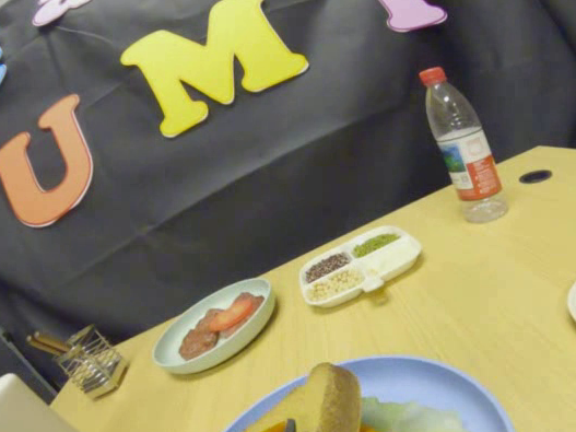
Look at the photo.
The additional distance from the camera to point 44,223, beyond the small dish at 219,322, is 27 cm.
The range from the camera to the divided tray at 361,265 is 44 cm.
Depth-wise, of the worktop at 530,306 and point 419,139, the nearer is the worktop at 530,306.
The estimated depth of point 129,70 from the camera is 71 cm.
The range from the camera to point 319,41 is 71 cm.
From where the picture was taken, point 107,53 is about 70 cm away.
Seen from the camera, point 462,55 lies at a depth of 70 cm.
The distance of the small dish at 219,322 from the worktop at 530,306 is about 38 cm.
